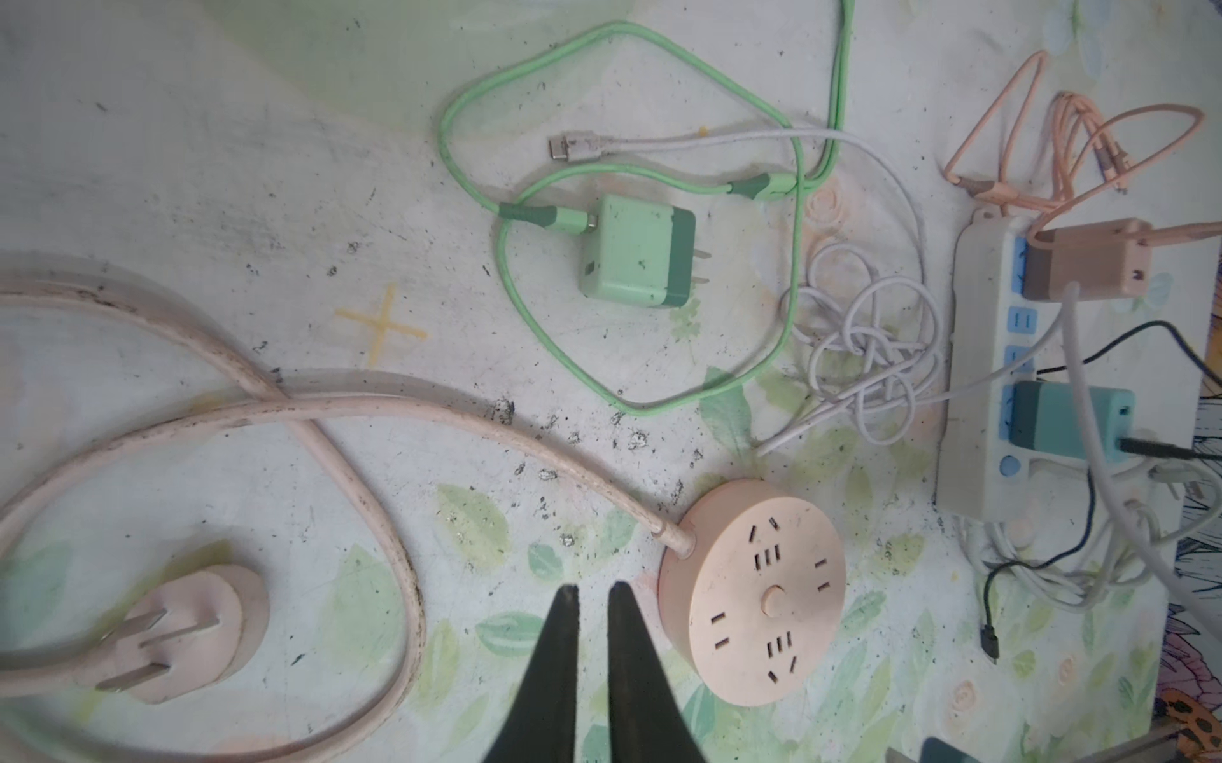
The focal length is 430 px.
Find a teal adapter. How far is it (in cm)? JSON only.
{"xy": [1041, 430], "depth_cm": 27.0}
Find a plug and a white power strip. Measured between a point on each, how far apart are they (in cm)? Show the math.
Plug: pixel (638, 252), depth ≈ 18.3 cm
White power strip: pixel (1003, 322), depth ≈ 27.6 cm
Difference in the image plane ≈ 24.6 cm
Depth difference = 27.6 - 18.3 = 9.3 cm
Distance = √(difference in the image plane² + depth difference²) = √(24.6² + 9.3²) = 26.3 cm
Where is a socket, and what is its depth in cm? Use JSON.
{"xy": [753, 597], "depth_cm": 21.4}
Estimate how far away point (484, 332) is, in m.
0.187
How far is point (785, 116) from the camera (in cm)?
24.1
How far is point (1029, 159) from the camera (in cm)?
32.6
